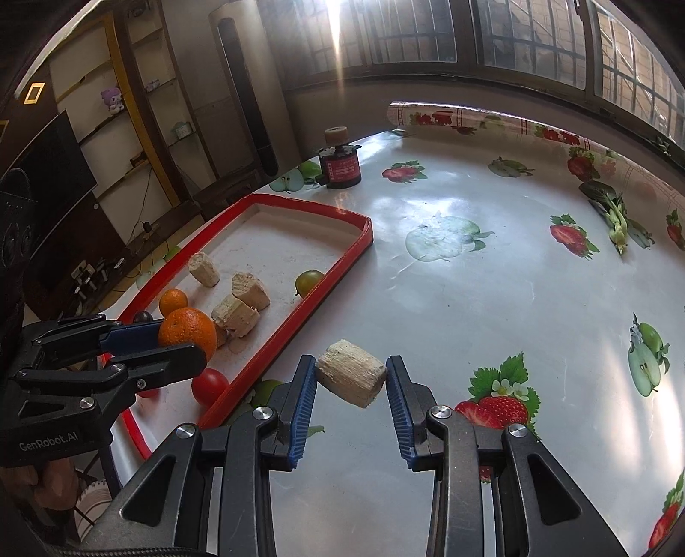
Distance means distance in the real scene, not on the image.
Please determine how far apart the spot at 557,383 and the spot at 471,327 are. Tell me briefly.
Estimated: 87 millimeters.

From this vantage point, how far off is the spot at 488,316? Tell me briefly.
About 195 millimeters from the camera.

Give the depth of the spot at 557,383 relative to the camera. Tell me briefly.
Maybe 144 millimeters.

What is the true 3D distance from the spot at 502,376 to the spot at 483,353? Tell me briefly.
Just about 24 millimeters.

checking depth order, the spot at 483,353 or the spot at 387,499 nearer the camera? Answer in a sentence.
The nearer one is the spot at 387,499.

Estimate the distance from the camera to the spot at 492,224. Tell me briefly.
About 269 millimeters.

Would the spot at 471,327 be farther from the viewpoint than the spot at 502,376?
yes

